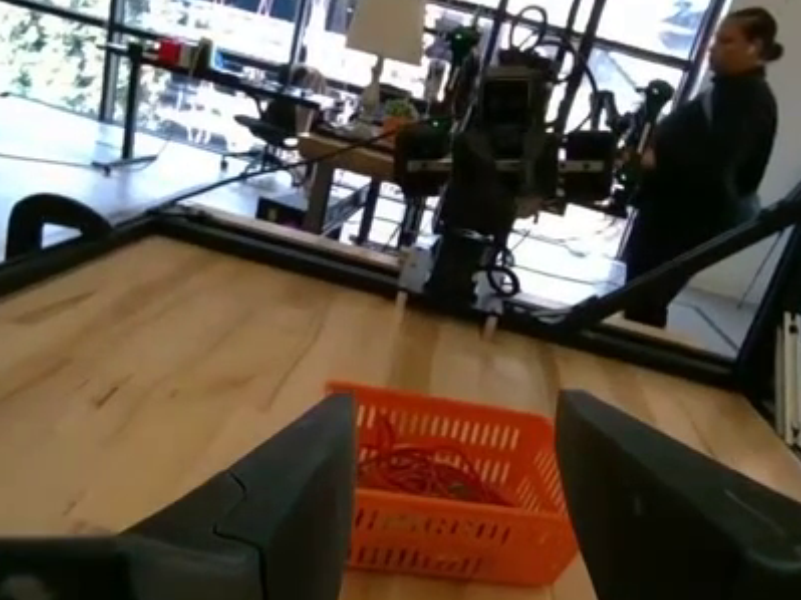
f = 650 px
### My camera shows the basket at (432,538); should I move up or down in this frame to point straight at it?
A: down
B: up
A

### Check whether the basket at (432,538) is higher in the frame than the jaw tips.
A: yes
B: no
B

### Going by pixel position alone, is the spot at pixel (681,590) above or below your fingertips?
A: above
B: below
B

